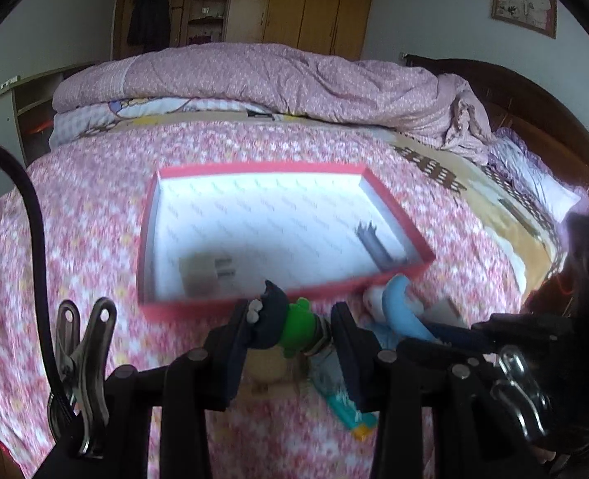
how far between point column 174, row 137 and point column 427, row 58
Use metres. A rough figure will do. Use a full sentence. The real-world distance between point column 174, row 137 and point column 427, row 58 is approximately 2.26 m.
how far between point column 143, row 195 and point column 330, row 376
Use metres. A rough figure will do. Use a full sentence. The real-world distance between point column 143, row 195 and point column 330, row 376 is approximately 0.28 m.
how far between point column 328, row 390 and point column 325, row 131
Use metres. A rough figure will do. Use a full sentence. The real-world distance between point column 328, row 390 and point column 325, row 131 is approximately 0.58 m.
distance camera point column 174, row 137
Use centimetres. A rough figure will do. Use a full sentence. Relative to the camera, point column 174, row 137 sits at a depth of 40 cm.
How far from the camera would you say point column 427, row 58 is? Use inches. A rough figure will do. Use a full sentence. Point column 427, row 58 appears at a camera distance of 61 in.
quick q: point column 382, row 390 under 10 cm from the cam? Yes.
